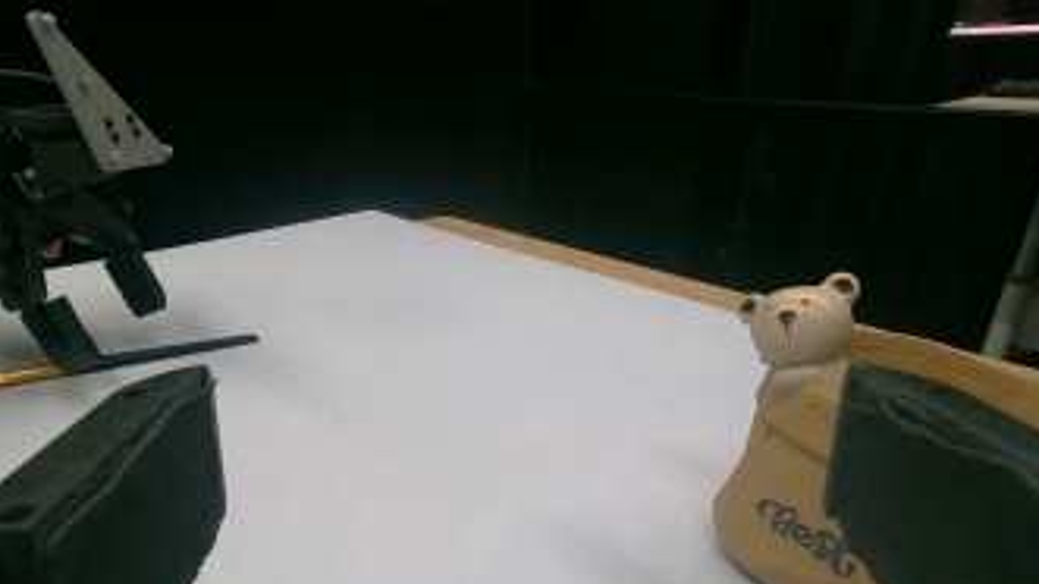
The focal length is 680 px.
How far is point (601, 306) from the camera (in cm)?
48.7
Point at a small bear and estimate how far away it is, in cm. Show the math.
Position in the image: (802, 318)
Edge pixels: (796, 286), (817, 381)
Span in pixels = √((817 − 796)² + (381 − 286)²) = 97 px
Real span ≈ 2.9 cm
Depth = focal length × real span / span in pixels = 680 × 2.9 / 97 = 20.3 cm
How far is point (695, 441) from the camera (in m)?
0.320
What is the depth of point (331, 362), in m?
0.399
